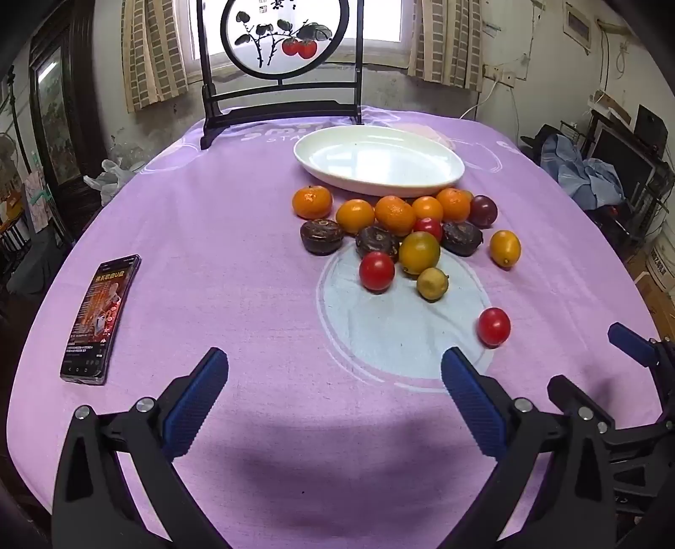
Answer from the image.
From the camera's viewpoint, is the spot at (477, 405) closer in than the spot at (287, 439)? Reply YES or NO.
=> YES
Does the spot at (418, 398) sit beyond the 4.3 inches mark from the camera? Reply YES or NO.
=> YES
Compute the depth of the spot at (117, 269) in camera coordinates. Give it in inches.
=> 8.8
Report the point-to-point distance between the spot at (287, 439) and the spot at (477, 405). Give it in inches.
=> 4.7
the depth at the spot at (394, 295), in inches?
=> 8.5
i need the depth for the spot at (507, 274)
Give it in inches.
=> 9.0
